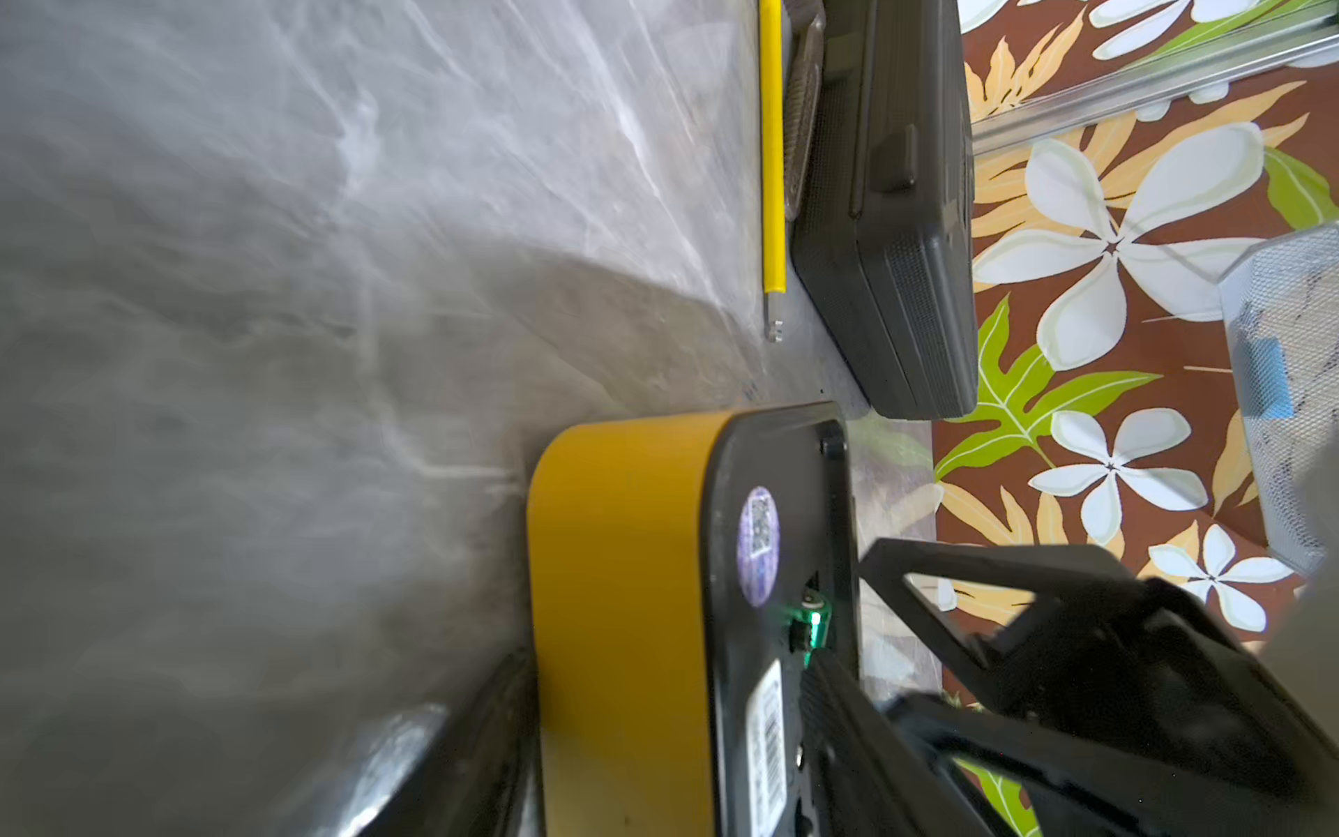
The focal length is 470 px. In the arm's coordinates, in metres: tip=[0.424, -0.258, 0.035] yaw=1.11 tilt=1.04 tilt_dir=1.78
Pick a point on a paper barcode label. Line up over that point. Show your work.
Paper barcode label: at (764, 713)
Where the gripper would land: (666, 679)
Gap right in the picture ~ 0.007 m
Gap up in the picture ~ -0.004 m
Picture right, in the arm's axes = (cos(yaw), sin(yaw)) = (cos(1.11), sin(1.11)) = (0.445, 0.896)
Picture up, in the arm's axes = (-sin(yaw), cos(yaw)) = (-0.896, 0.445)
Move = gap right * picture right + gap up * picture up = 0.007 * (0.445, 0.896) + (-0.004) * (-0.896, 0.445) = (0.007, 0.004) m
Goal = tip + move = (0.424, -0.258) + (0.007, 0.004) = (0.431, -0.254) m
Distance to move = sqrt(0.007**2 + 0.004**2) = 0.008 m
Lined up already (within 0.02 m)? 0.008 < 0.02, so yes
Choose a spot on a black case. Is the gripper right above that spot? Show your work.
Black case: at (881, 242)
Where the gripper would land: (666, 679)
Gap right in the picture ~ 0.129 m
Gap up in the picture ~ 0.128 m
Picture right, in the arm's axes = (cos(yaw), sin(yaw)) = (cos(1.11), sin(1.11)) = (0.445, 0.896)
Picture up, in the arm's axes = (-sin(yaw), cos(yaw)) = (-0.896, 0.445)
Move = gap right * picture right + gap up * picture up = 0.129 * (0.445, 0.896) + 0.128 * (-0.896, 0.445) = (-0.057, 0.173) m
Goal = tip + move = (0.424, -0.258) + (-0.057, 0.173) = (0.367, -0.085) m
Distance to move = sqrt((-0.057)**2 + 0.173**2) = 0.182 m
Lined up (within 0.02 m)? 0.182 >= 0.02, so no
